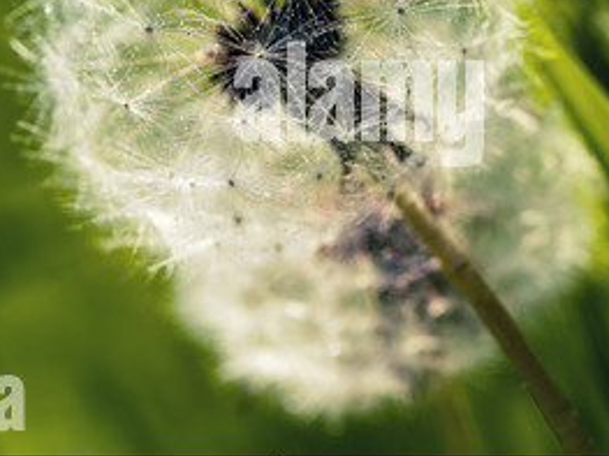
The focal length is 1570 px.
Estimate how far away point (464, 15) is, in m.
0.141
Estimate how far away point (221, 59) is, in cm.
13.4
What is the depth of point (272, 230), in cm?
14.1
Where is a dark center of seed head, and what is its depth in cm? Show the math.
Pixel: (276, 38)
Edges: (211, 72), (339, 5)
Apparent size = √((339 - 211)² + (72 - 5)²) = 144 px
Actual size ≈ 1.2 cm
Depth = focal length · actual size / apparent size = 1570 · 1.2 / 144 = 13.1 cm
